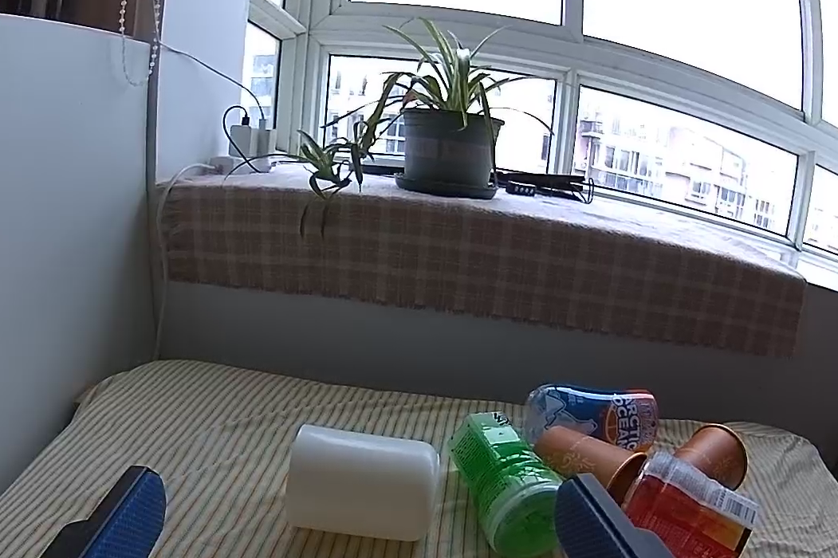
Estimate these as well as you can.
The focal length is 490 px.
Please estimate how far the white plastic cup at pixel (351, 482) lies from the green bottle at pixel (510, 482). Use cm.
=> 10.4 cm
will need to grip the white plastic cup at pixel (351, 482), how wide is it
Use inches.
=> 3.7 in
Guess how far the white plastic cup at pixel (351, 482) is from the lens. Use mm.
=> 300 mm
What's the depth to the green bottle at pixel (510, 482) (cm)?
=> 30.1 cm
